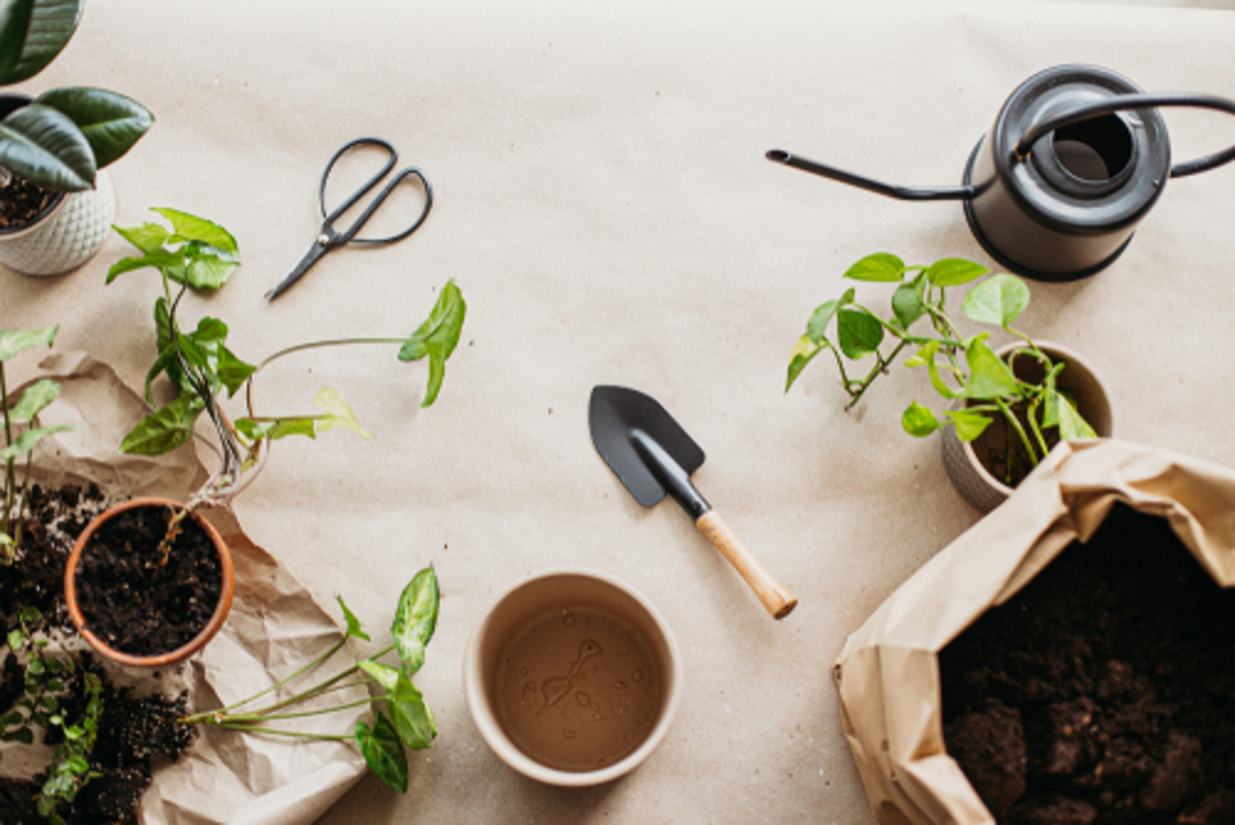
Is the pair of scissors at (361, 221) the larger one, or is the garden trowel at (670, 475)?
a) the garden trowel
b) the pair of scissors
a
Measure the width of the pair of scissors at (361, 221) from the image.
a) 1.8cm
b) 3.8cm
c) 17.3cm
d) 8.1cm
d
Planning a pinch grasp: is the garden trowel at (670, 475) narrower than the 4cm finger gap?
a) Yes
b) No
b
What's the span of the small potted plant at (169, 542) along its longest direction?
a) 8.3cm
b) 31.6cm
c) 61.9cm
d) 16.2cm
b
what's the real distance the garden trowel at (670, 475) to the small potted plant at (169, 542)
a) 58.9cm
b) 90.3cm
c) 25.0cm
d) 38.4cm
d
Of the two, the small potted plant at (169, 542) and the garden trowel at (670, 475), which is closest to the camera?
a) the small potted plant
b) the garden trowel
a
